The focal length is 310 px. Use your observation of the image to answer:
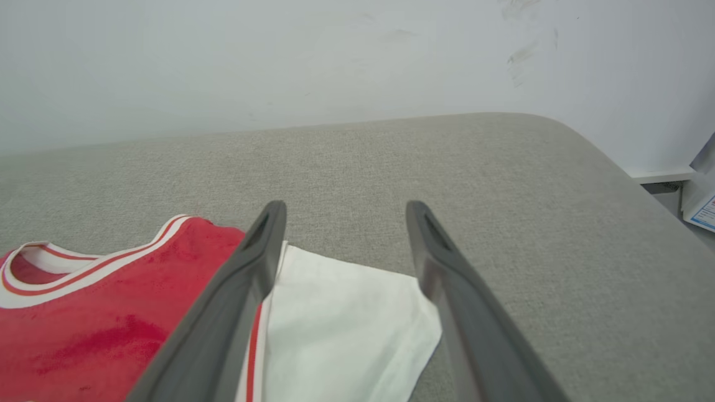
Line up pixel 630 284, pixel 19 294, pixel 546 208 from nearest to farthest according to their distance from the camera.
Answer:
pixel 19 294 → pixel 630 284 → pixel 546 208

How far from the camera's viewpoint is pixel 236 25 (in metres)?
0.435

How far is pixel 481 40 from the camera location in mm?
479

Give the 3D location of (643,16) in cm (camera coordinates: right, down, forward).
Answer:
(45.7, -29.4, 46.6)

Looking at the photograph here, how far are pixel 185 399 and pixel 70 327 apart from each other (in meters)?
0.162

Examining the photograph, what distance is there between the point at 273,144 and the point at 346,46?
0.222m

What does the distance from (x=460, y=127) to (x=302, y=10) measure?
28.6cm

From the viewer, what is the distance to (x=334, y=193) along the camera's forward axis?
0.283m

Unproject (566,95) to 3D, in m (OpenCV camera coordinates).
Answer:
(0.382, -0.193, 0.554)

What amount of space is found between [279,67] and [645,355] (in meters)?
0.527

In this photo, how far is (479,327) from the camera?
0.070m

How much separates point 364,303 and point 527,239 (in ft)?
0.462

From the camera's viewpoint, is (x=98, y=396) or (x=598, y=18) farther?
(x=598, y=18)

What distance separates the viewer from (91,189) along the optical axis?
11.83 inches

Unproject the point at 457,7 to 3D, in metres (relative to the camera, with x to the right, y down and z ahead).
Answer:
(0.150, -0.289, 0.444)

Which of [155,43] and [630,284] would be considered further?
[155,43]

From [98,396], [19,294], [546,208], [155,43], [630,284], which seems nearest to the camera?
[98,396]

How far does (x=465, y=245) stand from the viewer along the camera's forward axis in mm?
239

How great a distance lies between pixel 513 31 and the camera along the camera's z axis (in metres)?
0.473

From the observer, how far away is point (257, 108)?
1.722 feet

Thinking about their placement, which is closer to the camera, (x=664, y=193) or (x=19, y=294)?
(x=19, y=294)

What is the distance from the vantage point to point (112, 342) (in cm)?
15.1

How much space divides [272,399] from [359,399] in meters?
0.048
